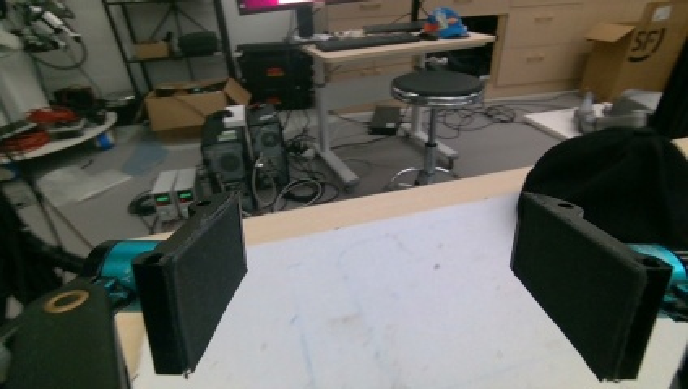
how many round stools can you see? just one
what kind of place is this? It's a cluttered lab or workshop with desks, shelving and cables on the floor.
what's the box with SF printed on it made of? brown cardboard
What's the as-the-crow-flies distance from the beanie at [617, 172] to pixel [546, 59] (feet)? Digits only. 9.4
